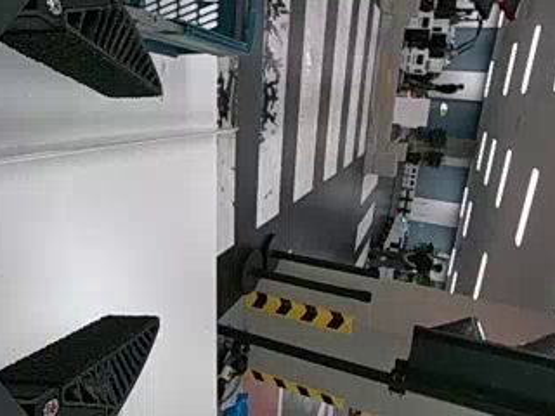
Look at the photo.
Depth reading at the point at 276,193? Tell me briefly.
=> 3.02 metres or so.
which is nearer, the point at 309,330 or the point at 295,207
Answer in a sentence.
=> The point at 309,330 is in front.
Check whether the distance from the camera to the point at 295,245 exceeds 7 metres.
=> No
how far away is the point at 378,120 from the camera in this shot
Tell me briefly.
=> About 6.68 metres from the camera.
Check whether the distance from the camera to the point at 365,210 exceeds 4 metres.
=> Yes
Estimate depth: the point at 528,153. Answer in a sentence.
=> I'd say 6.22 metres.
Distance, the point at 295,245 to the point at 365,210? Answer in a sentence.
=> The distance is about 4.14 metres.
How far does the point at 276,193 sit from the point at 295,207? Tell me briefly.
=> Somewhere around 0.55 metres.
